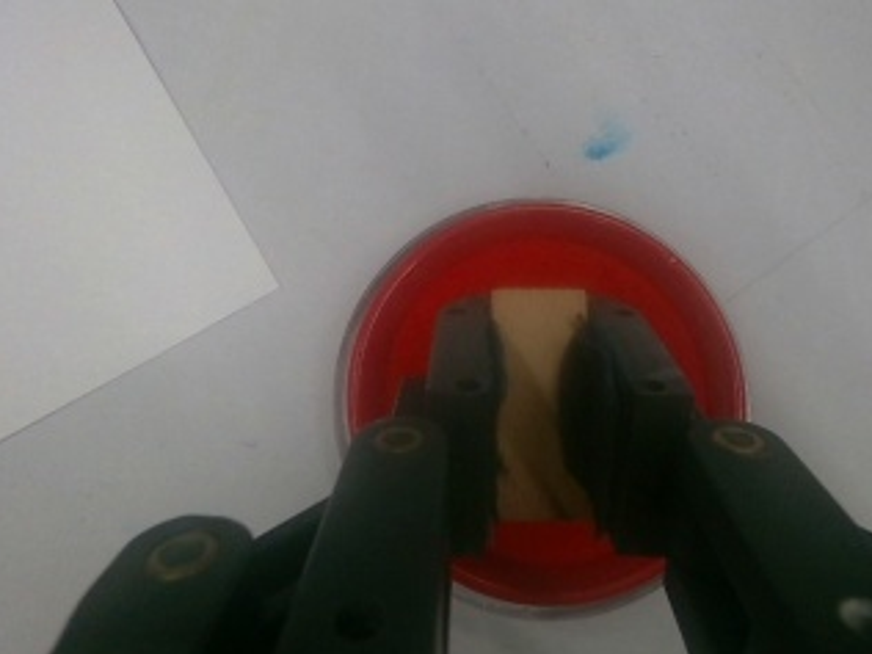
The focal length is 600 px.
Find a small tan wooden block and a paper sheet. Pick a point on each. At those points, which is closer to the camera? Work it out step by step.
Small tan wooden block: at (539, 315), depth ≈ 9.5 cm
Paper sheet: at (81, 255), depth ≈ 12.5 cm
Compare the depths: 9.5 < 12.5
Closer: small tan wooden block
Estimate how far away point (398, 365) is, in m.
0.113
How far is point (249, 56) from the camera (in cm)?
13.8
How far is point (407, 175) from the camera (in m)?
0.135
